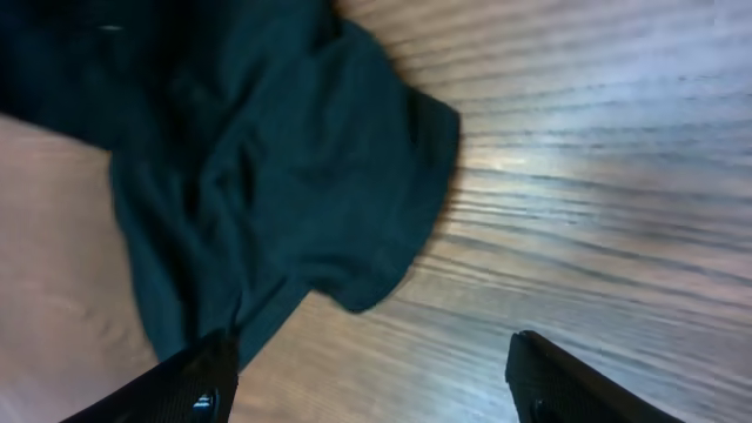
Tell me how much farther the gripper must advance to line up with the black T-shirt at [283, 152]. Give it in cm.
13.5
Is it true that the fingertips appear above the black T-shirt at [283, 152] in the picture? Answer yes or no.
no
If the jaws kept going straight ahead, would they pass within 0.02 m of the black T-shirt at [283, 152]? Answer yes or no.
no
